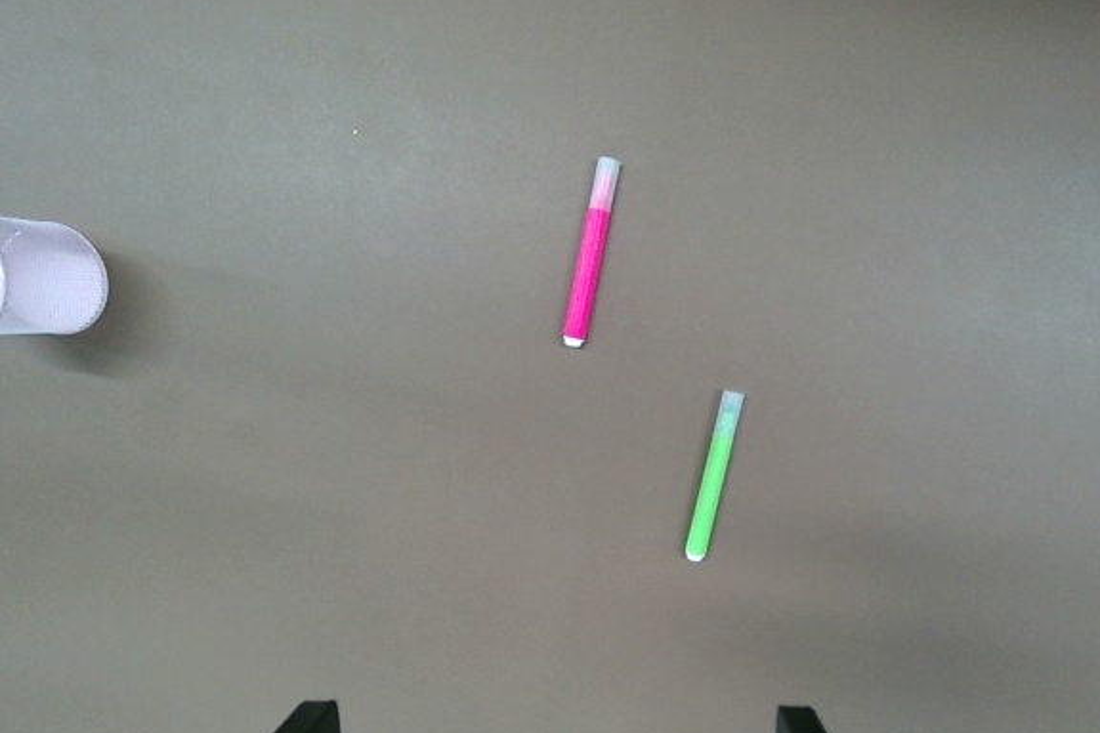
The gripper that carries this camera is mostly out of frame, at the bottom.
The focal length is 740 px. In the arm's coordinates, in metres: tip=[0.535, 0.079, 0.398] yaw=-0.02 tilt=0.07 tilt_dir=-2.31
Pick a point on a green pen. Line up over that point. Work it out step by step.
Green pen: at (732, 399)
Spot straight below the gripper: (621, 444)
Offset right in the image ≈ 0.081 m
Offset up in the image ≈ 0.034 m
Image right, in the arm's axes = (cos(yaw), sin(yaw)) = (cos(-0.02), sin(-0.02)) = (1.000, -0.020)
Image up, in the arm's axes = (-sin(yaw), cos(yaw)) = (0.020, 1.000)
Move = offset right × image right + offset up × image up = 0.081 × (1.000, -0.020) + 0.034 × (0.020, 1.000) = (0.082, 0.032) m
New position = tip + move = (0.535, 0.079) + (0.082, 0.032) = (0.617, 0.111) m
Length of the move = √(0.082² + 0.032²) = 0.088 m
Lined up already (within 0.02 m)? 0.088 ≥ 0.02, so no
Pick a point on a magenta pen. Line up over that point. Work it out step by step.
Magenta pen: at (596, 231)
Spot straight below the gripper: (621, 444)
Offset right in the image ≈ -0.017 m
Offset up in the image ≈ 0.155 m
Image right, in the arm's axes = (cos(yaw), sin(yaw)) = (cos(-0.02), sin(-0.02)) = (1.000, -0.020)
Image up, in the arm's axes = (-sin(yaw), cos(yaw)) = (0.020, 1.000)
Move = offset right × image right + offset up × image up = -0.017 × (1.000, -0.020) + 0.155 × (0.020, 1.000) = (-0.014, 0.155) m
New position = tip + move = (0.535, 0.079) + (-0.014, 0.155) = (0.521, 0.234) m
Length of the move = √((-0.014)² + 0.155²) = 0.156 m
Lined up already (within 0.02 m)? 0.156 ≥ 0.02, so no
